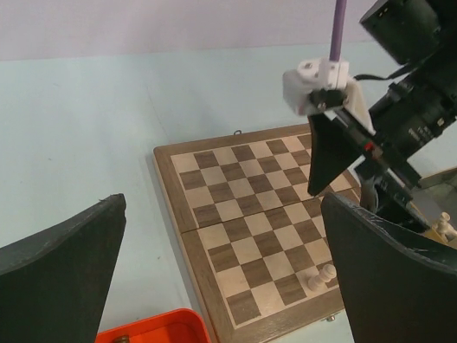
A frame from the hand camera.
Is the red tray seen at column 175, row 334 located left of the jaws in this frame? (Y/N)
Y
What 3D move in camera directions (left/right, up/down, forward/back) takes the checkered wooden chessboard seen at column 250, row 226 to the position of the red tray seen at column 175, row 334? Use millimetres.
85 mm left; 98 mm down; 81 mm back
